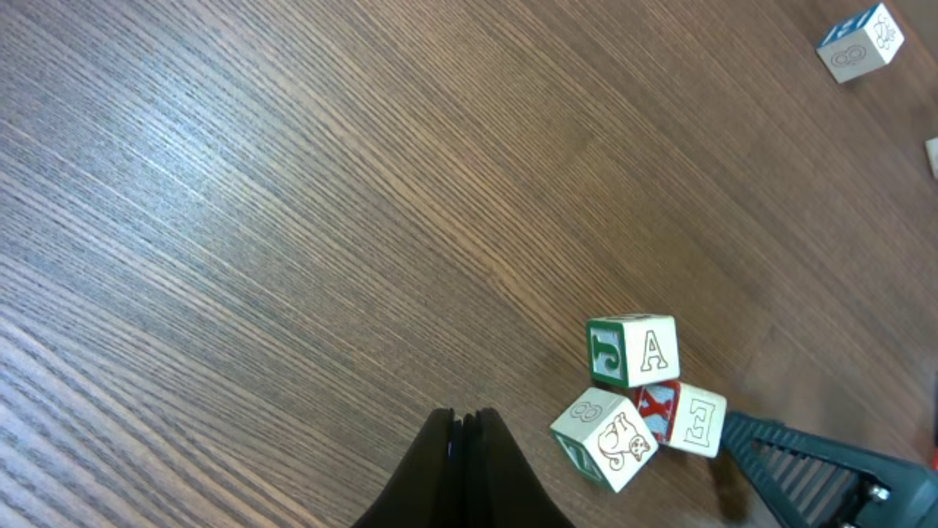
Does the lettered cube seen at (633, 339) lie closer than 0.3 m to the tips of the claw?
yes
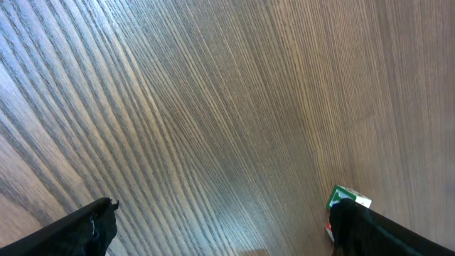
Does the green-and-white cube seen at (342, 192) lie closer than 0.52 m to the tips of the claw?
yes
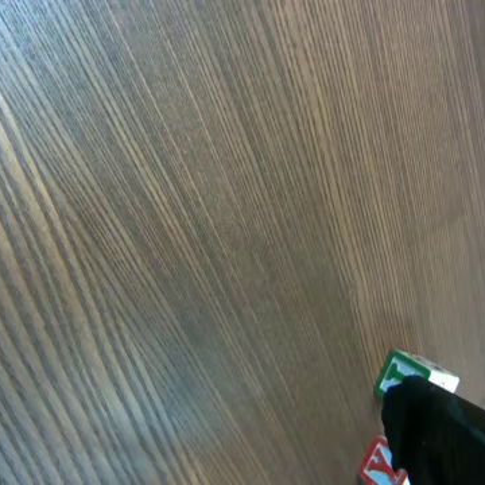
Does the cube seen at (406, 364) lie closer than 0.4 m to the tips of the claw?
yes
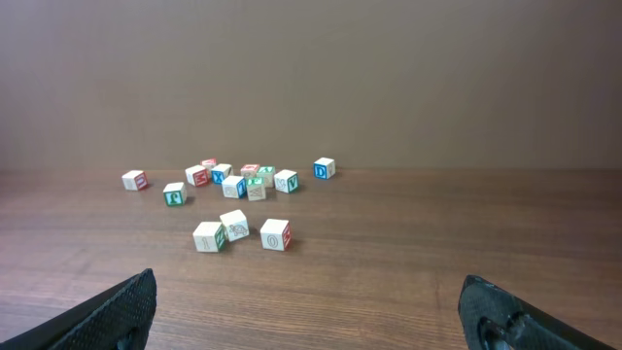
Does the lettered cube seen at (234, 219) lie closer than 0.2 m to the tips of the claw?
no
